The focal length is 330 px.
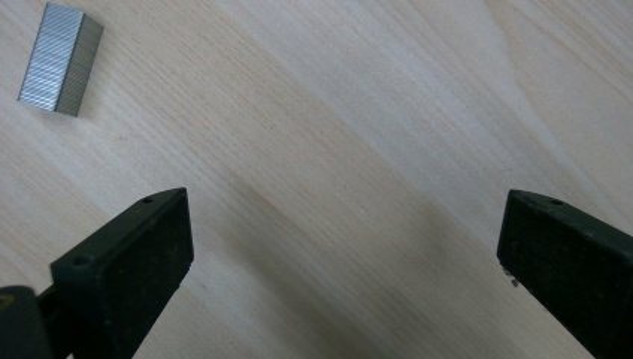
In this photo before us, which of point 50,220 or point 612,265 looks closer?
point 612,265

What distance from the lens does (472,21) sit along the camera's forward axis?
116 mm

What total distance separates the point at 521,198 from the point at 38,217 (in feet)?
0.505

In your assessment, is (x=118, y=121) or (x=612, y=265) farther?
(x=118, y=121)

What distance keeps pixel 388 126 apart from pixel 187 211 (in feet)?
0.238

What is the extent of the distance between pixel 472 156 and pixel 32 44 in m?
0.162

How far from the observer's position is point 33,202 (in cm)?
11.5

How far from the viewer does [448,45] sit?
11.6 cm

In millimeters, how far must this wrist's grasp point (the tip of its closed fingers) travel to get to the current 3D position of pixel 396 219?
22

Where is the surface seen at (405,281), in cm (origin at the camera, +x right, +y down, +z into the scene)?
(3.2, 3.7, 11.6)

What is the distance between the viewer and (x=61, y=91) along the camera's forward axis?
0.349 feet

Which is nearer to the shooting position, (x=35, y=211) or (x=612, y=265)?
(x=612, y=265)

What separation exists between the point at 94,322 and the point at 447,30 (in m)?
0.131

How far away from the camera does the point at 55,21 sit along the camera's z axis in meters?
0.105

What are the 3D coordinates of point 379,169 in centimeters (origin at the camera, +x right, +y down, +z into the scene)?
(2.3, -0.3, 11.6)

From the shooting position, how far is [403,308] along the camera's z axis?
0.116 m

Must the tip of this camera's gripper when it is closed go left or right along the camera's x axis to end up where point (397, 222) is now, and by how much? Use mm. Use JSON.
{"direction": "right", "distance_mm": 20}

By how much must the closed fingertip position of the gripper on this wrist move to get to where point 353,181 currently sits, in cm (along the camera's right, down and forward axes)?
(0.4, -0.6, 0.3)

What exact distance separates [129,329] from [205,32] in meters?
0.097

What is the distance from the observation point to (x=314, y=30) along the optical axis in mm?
115

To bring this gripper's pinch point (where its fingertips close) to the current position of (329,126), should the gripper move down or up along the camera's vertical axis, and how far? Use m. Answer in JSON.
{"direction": "up", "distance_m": 0.025}

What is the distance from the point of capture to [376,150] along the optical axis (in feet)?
0.380

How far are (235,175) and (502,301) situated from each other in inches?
4.17

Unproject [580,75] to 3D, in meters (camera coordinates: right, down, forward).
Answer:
(0.095, -0.037, 0.116)

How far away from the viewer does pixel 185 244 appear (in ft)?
0.278
